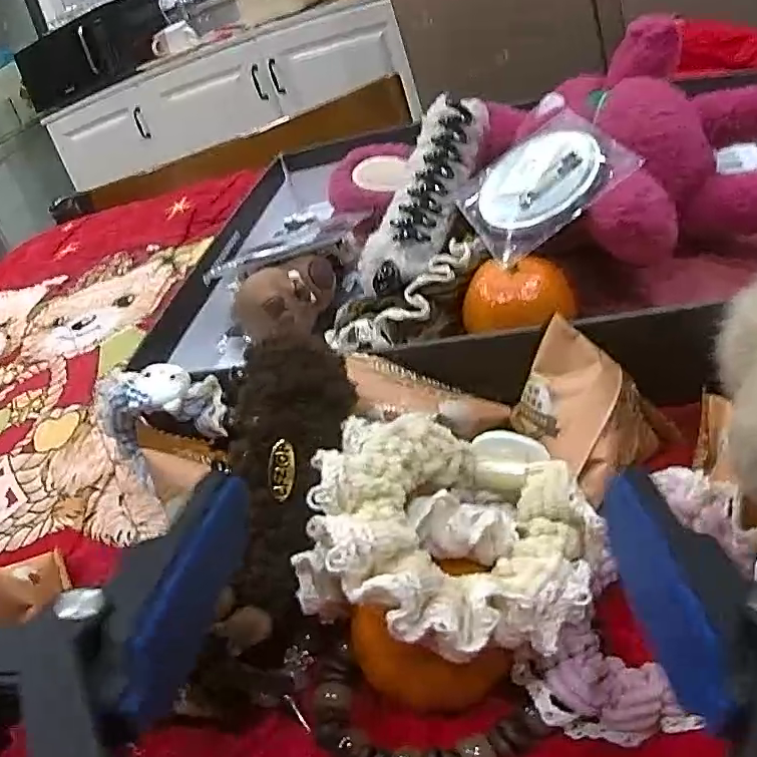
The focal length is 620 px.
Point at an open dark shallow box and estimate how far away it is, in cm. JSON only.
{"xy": [681, 333], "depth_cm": 16.8}
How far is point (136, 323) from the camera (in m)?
0.339
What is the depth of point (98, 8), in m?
1.547
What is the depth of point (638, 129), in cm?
22.2
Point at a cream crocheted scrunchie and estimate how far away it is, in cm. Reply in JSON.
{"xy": [453, 525], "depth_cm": 12.5}
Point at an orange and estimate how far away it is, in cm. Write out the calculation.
Pixel: (518, 292)
Edges: (462, 300), (573, 285)
Apparent span = √((573 − 462)² + (300 − 285)²) = 112 px
Actual span ≈ 3.8 cm
Depth = focal length × actual span / apparent span = 620 × 3.8 / 112 = 21.0 cm
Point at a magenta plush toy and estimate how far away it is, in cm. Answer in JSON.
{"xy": [725, 183], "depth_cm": 21.7}
